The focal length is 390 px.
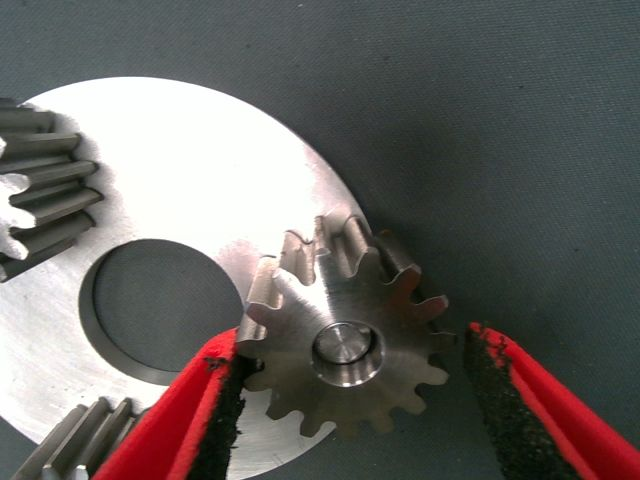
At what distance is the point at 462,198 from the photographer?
0.118 m

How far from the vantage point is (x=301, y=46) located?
104 mm

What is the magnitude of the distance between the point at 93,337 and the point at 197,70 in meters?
0.088

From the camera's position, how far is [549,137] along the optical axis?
11.4cm

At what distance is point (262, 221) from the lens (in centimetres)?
11.0

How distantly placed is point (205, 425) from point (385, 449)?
10.4 cm

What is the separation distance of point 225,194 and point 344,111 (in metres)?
0.041

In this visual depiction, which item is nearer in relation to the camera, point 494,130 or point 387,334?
point 387,334

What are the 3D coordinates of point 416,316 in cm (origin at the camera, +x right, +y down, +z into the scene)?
(1.9, 1.7, 8.2)

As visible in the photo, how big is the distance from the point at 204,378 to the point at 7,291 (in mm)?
83

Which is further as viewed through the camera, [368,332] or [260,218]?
[260,218]

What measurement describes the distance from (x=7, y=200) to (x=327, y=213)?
74 mm

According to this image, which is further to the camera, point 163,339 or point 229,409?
point 163,339

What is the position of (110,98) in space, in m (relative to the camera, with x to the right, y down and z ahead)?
(-0.057, -0.036, 0.100)

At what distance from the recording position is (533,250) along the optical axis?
12.4 cm

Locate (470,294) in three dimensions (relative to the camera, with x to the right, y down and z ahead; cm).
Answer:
(4.8, 2.0, 12.7)

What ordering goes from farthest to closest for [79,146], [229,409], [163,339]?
[163,339], [79,146], [229,409]

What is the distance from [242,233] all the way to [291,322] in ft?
0.129

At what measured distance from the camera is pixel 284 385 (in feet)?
0.275

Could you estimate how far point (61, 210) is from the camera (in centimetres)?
9.1

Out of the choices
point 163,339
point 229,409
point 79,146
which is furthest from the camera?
point 163,339

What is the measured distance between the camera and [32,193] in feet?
0.285

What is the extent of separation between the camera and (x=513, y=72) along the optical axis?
0.108 metres
